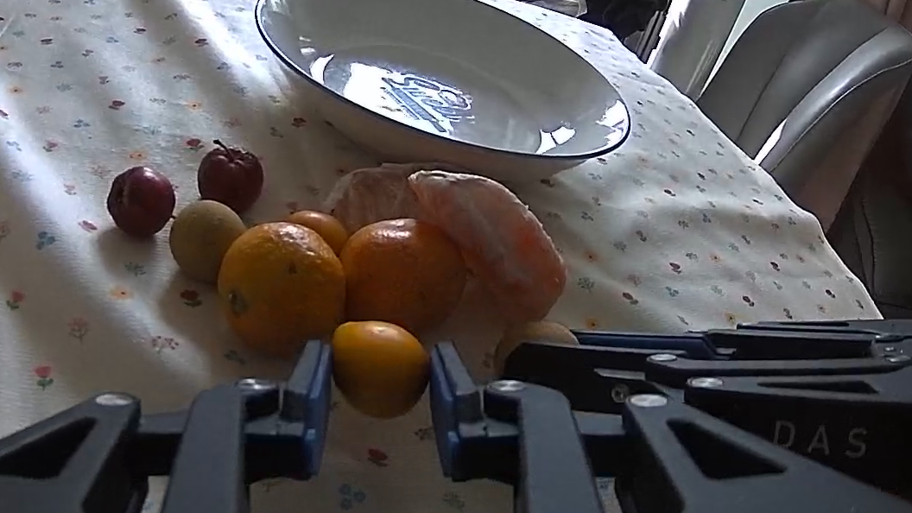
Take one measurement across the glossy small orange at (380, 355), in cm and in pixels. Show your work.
Actual size ≈ 2.2 cm
Edge pixels: (380, 321), (380, 418)
Size in pixels = 418 - 321 = 97 px
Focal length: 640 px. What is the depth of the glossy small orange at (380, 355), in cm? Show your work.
Distance from the camera = focal length × actual size / size in pixels = 640 × 2.2 / 97 = 14.5 cm
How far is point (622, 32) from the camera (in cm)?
119.3
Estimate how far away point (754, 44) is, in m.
1.134
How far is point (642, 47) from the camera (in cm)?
129.9
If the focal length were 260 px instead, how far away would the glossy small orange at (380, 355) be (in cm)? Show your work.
Distance from the camera = focal length × actual size / size in pixels = 260 × 2.2 / 97 = 5.9 cm
